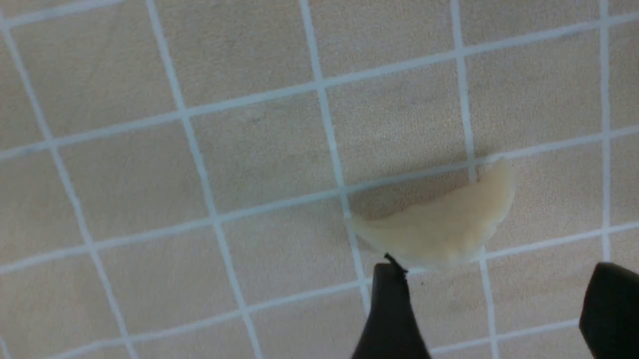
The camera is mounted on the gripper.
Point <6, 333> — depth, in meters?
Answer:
Depth: 0.184 meters.
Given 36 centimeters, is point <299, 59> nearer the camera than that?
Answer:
Yes
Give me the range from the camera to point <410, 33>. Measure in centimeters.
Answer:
Estimated at 15.2 centimeters.
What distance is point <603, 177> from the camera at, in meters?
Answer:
0.169 meters from the camera.
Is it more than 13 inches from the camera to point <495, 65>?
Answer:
No
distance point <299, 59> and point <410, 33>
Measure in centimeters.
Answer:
approx 3.8 centimeters
